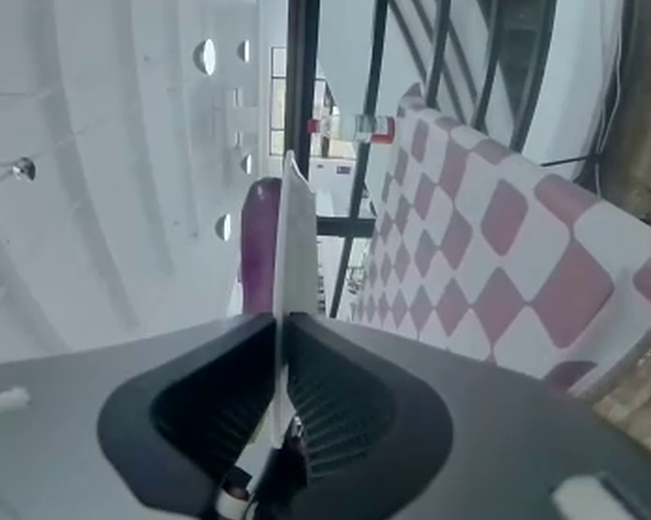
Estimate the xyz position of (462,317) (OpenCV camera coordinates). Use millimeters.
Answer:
(217, 96, 450)

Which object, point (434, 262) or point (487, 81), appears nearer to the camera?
point (434, 262)

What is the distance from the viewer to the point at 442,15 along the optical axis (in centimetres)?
57.7

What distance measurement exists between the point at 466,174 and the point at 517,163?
103mm

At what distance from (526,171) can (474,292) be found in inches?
7.52

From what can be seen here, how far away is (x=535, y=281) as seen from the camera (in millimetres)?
297

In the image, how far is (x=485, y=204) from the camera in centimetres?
38.0

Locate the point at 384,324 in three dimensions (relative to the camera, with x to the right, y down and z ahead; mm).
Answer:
(167, 185, 831)

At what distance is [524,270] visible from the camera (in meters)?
0.315

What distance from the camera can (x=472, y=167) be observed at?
0.400 meters

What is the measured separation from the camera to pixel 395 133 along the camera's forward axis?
0.608m

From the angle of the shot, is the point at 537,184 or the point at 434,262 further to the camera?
the point at 434,262

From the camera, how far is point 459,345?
457 millimetres

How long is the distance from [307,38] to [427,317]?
0.718 m

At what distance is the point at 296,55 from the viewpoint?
0.607m

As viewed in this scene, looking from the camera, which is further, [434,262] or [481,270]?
[434,262]

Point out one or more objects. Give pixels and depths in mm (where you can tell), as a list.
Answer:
- eggplant [259, 232]
- table [494, 232]: 367 mm

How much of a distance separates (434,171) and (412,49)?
75.21 inches
